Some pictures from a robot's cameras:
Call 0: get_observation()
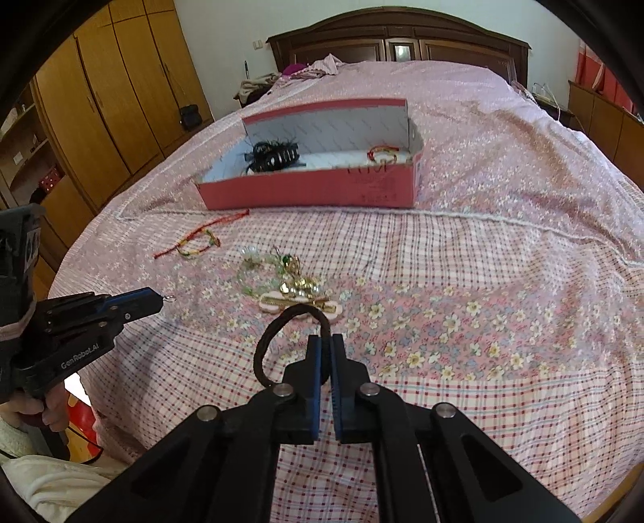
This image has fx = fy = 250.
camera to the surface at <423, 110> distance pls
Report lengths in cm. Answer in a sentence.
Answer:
That's 45.6 cm.
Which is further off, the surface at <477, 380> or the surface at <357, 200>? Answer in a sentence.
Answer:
The surface at <357, 200> is farther.
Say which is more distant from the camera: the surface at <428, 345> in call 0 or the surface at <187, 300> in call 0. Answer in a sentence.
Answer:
The surface at <187, 300> in call 0 sits farther back.
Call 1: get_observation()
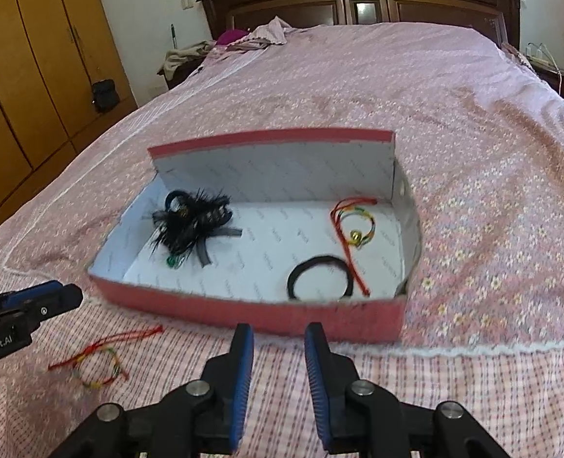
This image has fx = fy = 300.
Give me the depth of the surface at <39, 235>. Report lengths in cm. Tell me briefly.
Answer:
39.5 cm or so.
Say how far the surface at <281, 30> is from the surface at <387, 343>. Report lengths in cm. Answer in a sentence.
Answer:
It comes to 152.4 cm.
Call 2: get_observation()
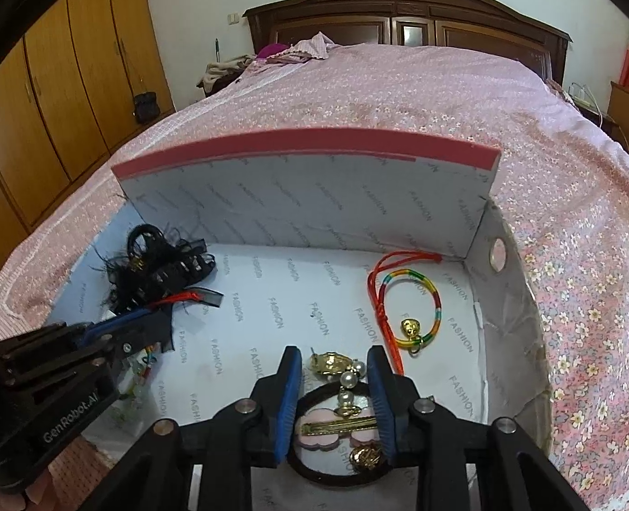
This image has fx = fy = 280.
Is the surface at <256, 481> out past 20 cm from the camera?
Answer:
No
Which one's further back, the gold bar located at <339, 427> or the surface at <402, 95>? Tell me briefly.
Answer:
Looks like the surface at <402, 95>.
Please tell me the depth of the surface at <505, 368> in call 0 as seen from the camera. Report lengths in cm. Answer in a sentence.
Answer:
Its depth is about 11.3 cm.
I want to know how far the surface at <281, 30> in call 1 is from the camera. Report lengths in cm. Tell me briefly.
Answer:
About 126.4 cm from the camera.
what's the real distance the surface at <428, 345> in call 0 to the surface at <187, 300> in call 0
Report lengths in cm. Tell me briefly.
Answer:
21.3 cm
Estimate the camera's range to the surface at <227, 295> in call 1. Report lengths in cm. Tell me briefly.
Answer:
Depth: 24.6 cm.
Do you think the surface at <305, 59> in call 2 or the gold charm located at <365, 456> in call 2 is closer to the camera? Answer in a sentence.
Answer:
The gold charm located at <365, 456> in call 2 is closer.
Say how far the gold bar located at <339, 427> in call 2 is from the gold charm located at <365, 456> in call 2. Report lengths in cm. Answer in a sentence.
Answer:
The distance is about 1.7 cm.
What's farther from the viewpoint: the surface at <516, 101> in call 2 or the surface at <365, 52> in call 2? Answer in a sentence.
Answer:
I'd go with the surface at <365, 52> in call 2.
